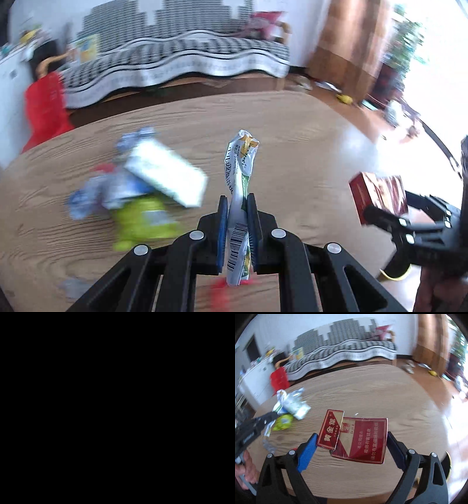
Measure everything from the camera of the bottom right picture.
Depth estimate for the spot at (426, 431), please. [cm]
16.8 cm
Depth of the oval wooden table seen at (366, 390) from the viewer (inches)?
12.1 in
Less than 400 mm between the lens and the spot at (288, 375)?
no
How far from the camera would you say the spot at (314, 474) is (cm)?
15.5 cm
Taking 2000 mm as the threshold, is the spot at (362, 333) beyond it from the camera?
no
